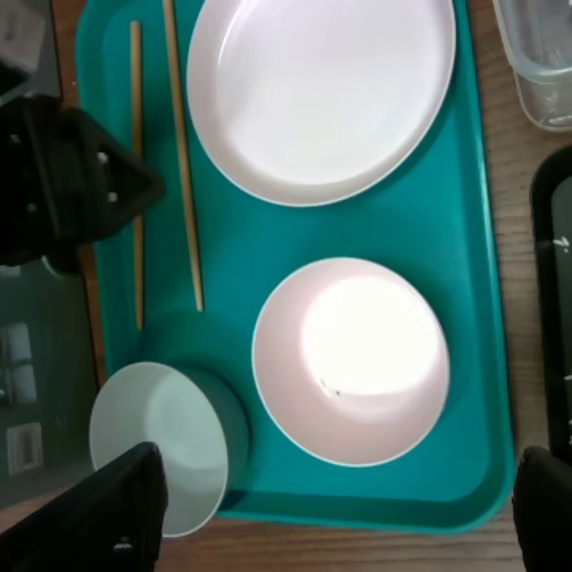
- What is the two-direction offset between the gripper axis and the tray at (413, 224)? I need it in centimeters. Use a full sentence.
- Aligning the claw with the tray at (413, 224) in the gripper frame takes 4.7 centimeters to the right and 2.9 centimeters down.
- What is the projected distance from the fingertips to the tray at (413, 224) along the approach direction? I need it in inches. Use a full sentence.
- The along-axis distance from the fingertips to the tray at (413, 224) works out to 9.4 inches.
